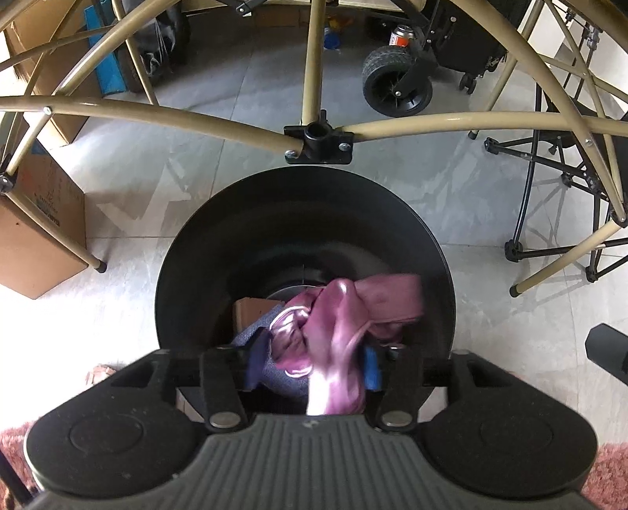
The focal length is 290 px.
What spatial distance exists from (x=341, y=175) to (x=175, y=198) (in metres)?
0.437

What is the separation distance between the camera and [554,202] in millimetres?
598

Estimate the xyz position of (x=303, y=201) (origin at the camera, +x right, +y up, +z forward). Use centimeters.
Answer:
(-0.8, 5.6, 26.9)

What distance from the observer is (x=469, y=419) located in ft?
0.178

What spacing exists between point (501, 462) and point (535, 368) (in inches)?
23.49

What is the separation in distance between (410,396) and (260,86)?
2.700 feet

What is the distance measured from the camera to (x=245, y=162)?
0.583 meters

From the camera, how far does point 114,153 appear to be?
598mm

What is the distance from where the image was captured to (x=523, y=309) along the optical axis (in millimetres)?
481

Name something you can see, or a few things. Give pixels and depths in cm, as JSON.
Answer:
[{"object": "cloth", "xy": [337, 314], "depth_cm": 13.0}]

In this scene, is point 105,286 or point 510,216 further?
point 510,216

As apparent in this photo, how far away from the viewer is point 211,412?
0.201 feet

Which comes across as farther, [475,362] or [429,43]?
[429,43]

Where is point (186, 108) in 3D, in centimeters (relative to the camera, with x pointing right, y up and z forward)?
(-33.7, 40.9, 65.4)

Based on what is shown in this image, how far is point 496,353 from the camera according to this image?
1.472 ft

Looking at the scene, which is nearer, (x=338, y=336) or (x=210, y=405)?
(x=210, y=405)

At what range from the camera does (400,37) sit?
1.907 feet

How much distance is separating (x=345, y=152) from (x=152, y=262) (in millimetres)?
442
